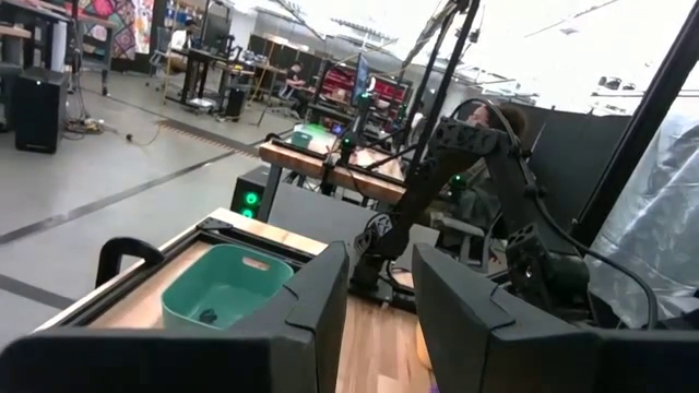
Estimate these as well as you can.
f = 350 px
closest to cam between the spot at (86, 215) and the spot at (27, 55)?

the spot at (86, 215)

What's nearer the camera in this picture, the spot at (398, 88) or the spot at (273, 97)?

the spot at (398, 88)

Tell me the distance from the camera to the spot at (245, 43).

5.71 meters

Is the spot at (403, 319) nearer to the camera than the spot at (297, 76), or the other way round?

the spot at (403, 319)

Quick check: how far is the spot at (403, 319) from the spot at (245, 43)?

6.00 meters

